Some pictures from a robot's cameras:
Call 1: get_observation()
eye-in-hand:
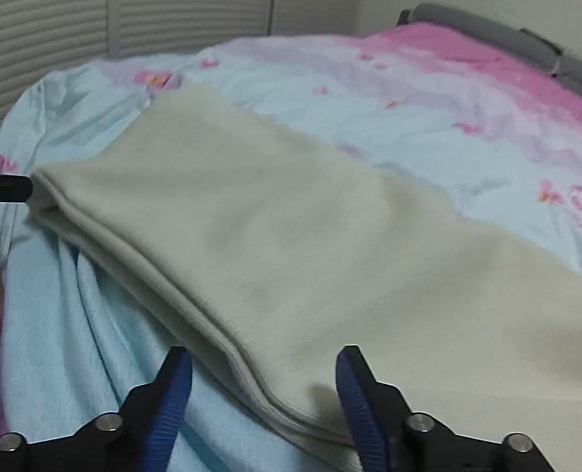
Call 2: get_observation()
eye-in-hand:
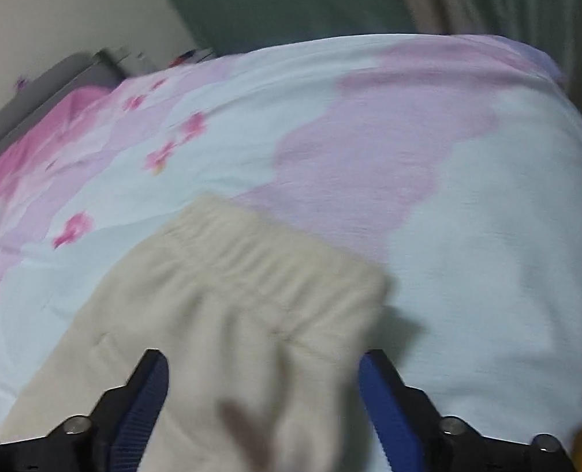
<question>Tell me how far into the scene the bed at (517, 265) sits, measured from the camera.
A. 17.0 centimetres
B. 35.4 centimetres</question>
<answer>A. 17.0 centimetres</answer>
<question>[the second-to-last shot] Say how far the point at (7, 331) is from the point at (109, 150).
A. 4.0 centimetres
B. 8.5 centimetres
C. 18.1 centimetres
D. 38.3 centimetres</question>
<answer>C. 18.1 centimetres</answer>
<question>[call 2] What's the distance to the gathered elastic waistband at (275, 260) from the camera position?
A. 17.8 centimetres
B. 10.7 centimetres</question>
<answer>A. 17.8 centimetres</answer>
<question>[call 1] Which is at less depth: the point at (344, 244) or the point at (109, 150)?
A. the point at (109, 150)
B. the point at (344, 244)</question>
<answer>B. the point at (344, 244)</answer>
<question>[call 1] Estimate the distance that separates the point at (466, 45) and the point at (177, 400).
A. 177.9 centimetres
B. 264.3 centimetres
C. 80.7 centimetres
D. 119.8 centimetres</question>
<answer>A. 177.9 centimetres</answer>
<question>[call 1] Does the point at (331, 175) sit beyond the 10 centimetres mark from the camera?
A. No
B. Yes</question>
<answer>B. Yes</answer>
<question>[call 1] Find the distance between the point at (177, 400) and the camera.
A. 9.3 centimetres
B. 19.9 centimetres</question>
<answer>A. 9.3 centimetres</answer>
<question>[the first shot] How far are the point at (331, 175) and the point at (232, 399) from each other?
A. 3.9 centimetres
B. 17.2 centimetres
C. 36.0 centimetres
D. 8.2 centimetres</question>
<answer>B. 17.2 centimetres</answer>
